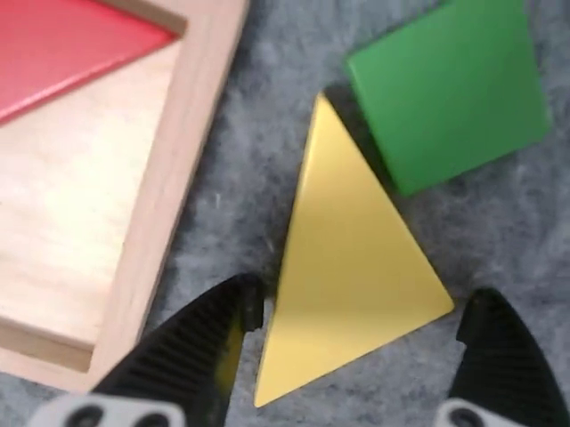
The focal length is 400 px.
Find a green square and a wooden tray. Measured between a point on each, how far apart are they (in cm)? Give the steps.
Green square: at (448, 91), depth ≈ 9.5 cm
Wooden tray: at (93, 190), depth ≈ 11.1 cm
Difference across the image ≈ 9.3 cm
Depth difference = 11.1 - 9.5 = 1.6 cm
Total distance = √(difference across the image² + depth difference²) = √(9.3² + 1.6²) = 9.4 cm
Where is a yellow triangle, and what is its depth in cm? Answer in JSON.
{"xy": [359, 284], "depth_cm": 11.7}
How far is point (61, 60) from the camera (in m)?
0.095
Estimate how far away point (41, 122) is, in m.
0.104
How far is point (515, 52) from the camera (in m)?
0.093
